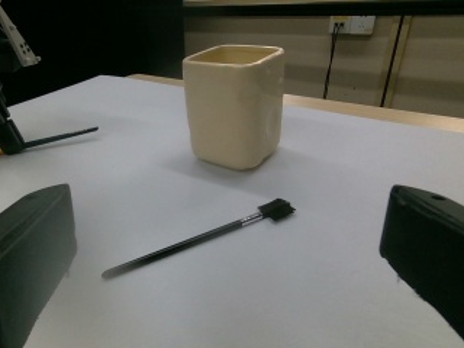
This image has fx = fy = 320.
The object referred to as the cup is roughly 5.4 inches long.
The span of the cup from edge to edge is 3.8 inches.
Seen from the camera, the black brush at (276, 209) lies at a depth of 10.6 inches.
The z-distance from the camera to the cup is 10.7 inches.
